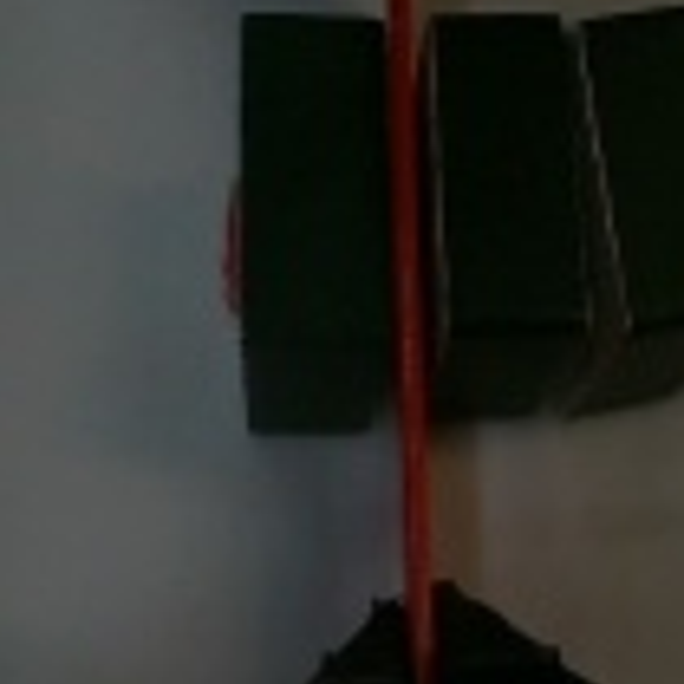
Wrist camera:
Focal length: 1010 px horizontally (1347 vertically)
the dark green sushi roll located at [648, 205] depth estimate: 13.1 cm
the white cutting board located at [29, 628]-to-surface at [94, 107] depth gap: 2.3 cm
the surface at [198, 74] depth value: 17.0 cm
additional distance the surface at [576, 100] beyond the surface at [550, 667]: 2.7 cm
distance between the surface at [576, 100] and the white cutting board located at [29, 628]: 9.5 cm
the surface at [648, 511]–the dark green sushi roll located at [648, 205] distance: 3.9 cm
